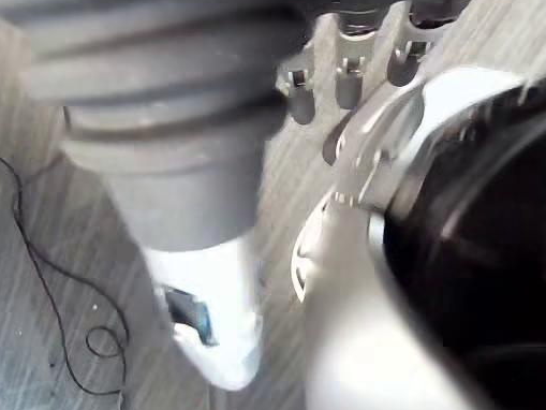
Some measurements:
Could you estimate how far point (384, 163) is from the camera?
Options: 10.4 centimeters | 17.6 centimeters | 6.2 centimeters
17.6 centimeters
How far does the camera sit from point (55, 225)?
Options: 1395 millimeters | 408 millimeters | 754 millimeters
754 millimeters
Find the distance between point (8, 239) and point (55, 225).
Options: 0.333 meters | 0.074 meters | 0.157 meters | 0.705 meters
0.157 meters
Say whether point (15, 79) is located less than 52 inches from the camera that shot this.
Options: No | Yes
Yes
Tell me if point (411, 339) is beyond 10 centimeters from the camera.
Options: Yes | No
No
